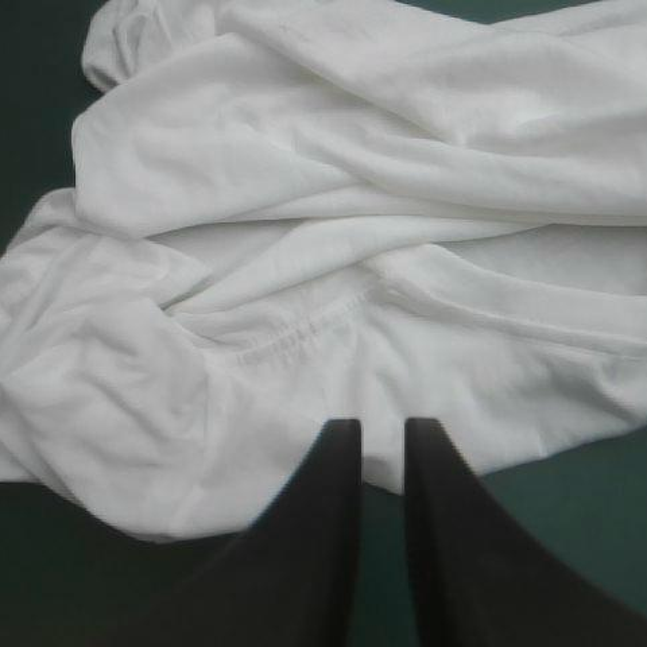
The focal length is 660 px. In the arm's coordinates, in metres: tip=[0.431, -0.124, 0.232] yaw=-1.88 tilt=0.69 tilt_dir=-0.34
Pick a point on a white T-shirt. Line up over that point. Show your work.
White T-shirt: at (427, 204)
Where the gripper would land: (381, 493)
Gap right in the picture ≈ 0.023 m
Gap up in the picture ≈ 0.119 m
Picture right, in the arm's axes = (cos(yaw), sin(yaw)) = (cos(-1.88), sin(-1.88)) = (-0.304, -0.953)
Picture up, in the arm's axes = (-sin(yaw), cos(yaw)) = (0.953, -0.304)
Move = gap right × picture right + gap up × picture up = 0.023 × (-0.304, -0.953) + 0.119 × (0.953, -0.304) = (0.106, -0.058) m
Target = tip + move = (0.431, -0.124) + (0.106, -0.058) = (0.537, -0.182) m
Length of the move = √(0.106² + (-0.058)²) = 0.121 m
Lined up before moving (within 0.02 m)? 0.121 ≥ 0.02, so no
